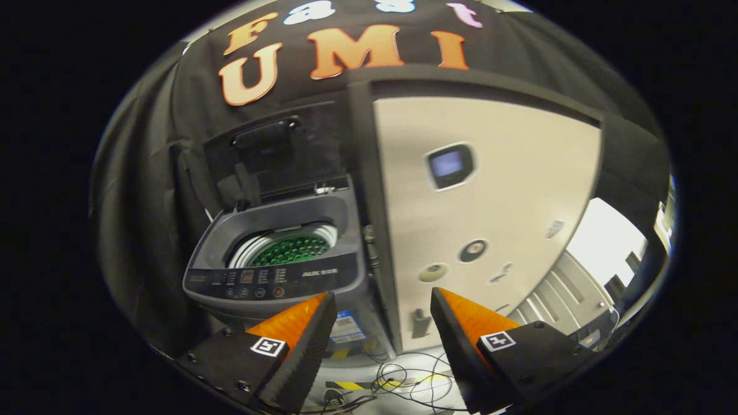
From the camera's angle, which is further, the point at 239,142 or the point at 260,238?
the point at 260,238

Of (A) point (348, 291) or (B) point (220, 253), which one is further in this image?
(B) point (220, 253)

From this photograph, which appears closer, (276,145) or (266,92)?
(276,145)

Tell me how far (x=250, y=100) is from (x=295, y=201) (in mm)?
608

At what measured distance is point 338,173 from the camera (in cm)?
47.7

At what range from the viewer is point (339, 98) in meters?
0.650

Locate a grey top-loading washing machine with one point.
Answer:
[277,263]

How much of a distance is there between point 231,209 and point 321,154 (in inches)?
12.29

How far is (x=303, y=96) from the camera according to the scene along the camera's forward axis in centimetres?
63.6

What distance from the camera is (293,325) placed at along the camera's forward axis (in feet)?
0.284

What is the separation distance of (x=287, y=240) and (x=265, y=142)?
0.295 meters

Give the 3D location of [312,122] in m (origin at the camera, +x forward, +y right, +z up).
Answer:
(0.412, -0.131, 0.222)

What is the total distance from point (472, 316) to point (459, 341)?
2.5cm

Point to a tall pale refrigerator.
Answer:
(488, 207)

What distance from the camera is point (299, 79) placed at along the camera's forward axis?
59.4 cm

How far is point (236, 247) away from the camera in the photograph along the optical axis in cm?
48.1

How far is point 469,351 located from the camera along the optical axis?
2.21 inches

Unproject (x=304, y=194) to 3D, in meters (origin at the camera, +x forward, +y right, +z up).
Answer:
(0.483, -0.160, 0.038)

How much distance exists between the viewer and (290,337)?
75 millimetres
